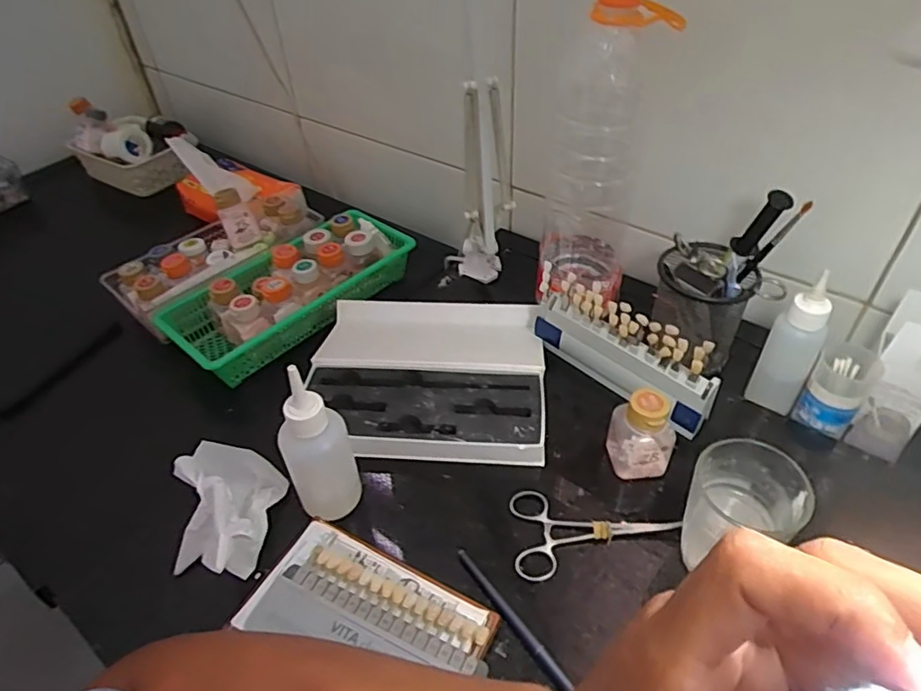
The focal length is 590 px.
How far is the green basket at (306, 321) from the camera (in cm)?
73.2
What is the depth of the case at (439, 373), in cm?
54.5
